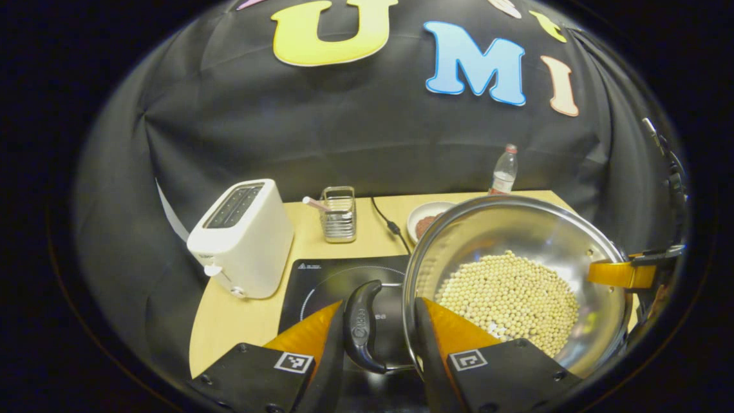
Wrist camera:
The range from the camera to the surface at [398, 184] is 62.9 centimeters.
Seen from the camera, the surface at [459, 132] lies at a depth of 52.4 centimeters.
distance from the surface at [231, 326] to the surface at [313, 80] is roughly 65.4 centimeters
From the lens, the surface at [313, 80] is about 41.3 centimeters away.
Looking at the surface at [425, 105] and the surface at [231, 326], the one further back is the surface at [425, 105].
The distance between the lens and the surface at [229, 140] is 47.4 centimeters.
